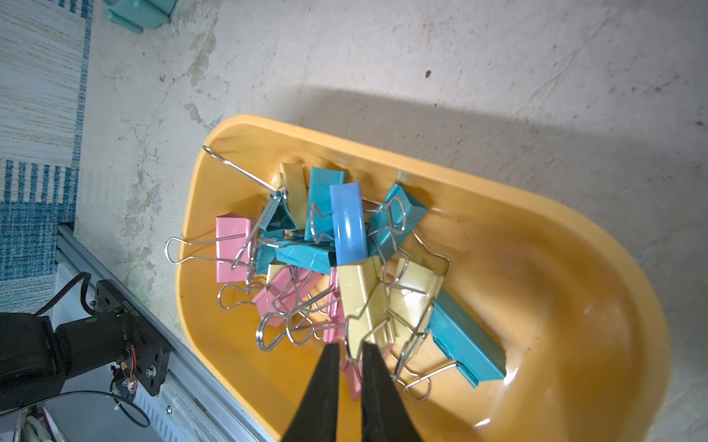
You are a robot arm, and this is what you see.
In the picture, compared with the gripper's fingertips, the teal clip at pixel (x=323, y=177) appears higher.
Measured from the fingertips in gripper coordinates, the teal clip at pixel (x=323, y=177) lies 21 mm left, 33 mm up and 110 mm forward.
